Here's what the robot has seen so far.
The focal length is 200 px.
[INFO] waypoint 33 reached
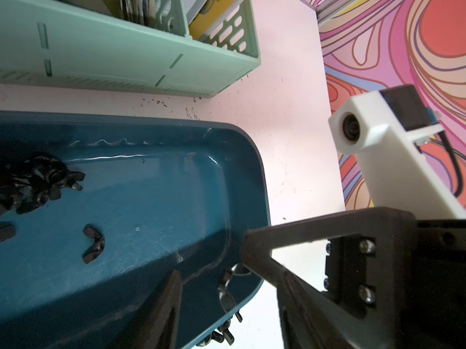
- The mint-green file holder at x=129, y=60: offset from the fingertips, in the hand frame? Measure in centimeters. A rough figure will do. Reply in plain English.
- Relative to the gripper's fingertips, the mint-green file holder at x=129, y=60 is positioned 7 centimetres left, 9 centimetres up and 10 centimetres forward.
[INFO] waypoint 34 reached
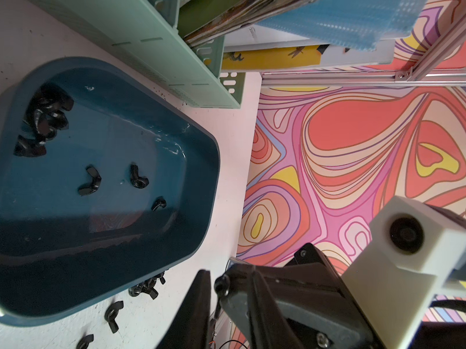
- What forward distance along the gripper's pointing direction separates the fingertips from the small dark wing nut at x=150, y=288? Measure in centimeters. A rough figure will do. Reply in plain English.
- The gripper's remaining advance to be level with the small dark wing nut at x=150, y=288 is 12 centimetres.
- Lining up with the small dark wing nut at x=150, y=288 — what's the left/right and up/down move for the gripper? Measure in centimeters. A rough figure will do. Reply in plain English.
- Aligning the claw with the small dark wing nut at x=150, y=288 in the gripper's own frame takes 12 centimetres left and 19 centimetres down.
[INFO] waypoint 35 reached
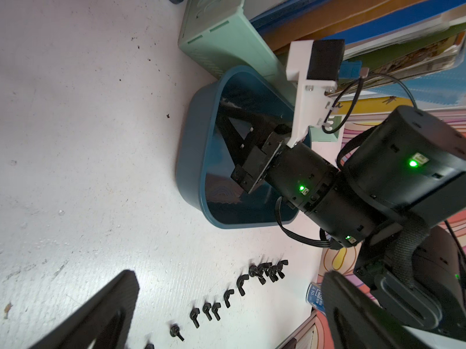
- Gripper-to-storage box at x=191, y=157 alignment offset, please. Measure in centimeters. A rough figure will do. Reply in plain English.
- For a straight-on approach to the storage box at x=191, y=157, shift the end effector 4 centimetres left and 1 centimetre up.
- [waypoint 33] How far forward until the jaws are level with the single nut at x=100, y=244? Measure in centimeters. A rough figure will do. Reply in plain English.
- The single nut at x=100, y=244 lies ahead of the gripper tips, along the gripper axis, by 6 centimetres.
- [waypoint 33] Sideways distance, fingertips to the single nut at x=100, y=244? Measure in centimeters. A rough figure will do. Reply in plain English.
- Seen from the wrist camera, the single nut at x=100, y=244 is offset from the fingertips by 11 centimetres left.
